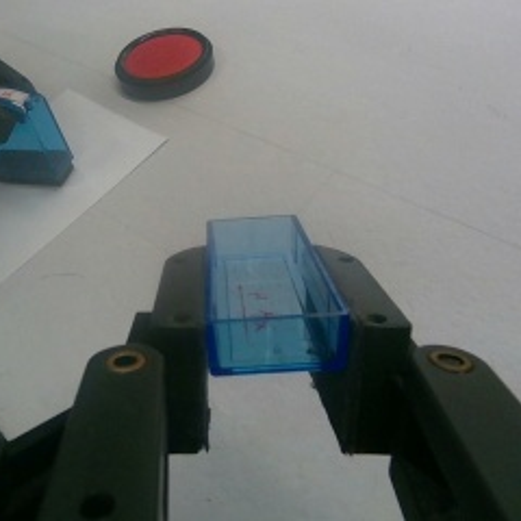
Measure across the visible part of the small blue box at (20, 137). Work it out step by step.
True span: about 5.1 cm
Endpoints: (20, 92), (20, 181)
Apparent span = 181 - 92 = 89 px
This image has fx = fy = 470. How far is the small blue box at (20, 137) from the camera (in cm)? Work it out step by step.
Distance = focal length * true span / apparent span = 470 * 5.1 / 89 = 26.9 cm
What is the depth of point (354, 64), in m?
0.303
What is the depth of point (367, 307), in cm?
7.8
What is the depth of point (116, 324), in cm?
21.6
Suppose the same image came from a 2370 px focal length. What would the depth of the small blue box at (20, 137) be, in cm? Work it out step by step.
Distance = focal length * true span / apparent span = 2370 * 5.1 / 89 = 135.8 cm
